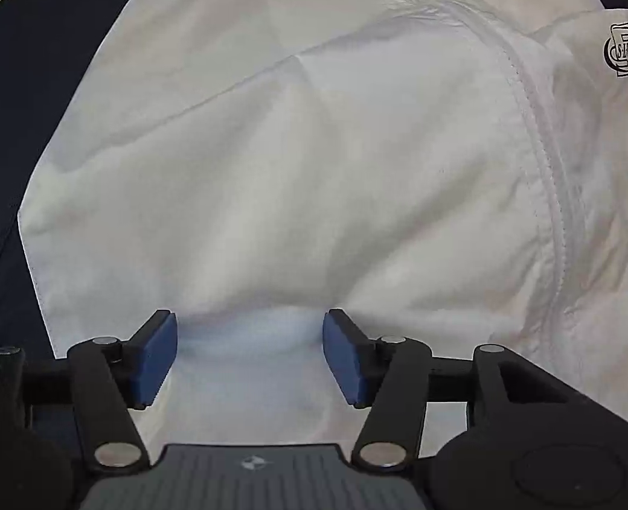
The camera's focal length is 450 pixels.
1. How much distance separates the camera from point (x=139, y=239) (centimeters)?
Approximately 14.7 cm
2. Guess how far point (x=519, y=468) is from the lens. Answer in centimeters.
Approximately 5.6 cm
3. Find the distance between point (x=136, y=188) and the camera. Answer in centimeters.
Approximately 14.9 cm
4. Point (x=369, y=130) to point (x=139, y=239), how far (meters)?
Approximately 0.086 m
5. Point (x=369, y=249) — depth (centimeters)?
Approximately 14.3 cm
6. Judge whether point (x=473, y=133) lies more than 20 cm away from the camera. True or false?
False
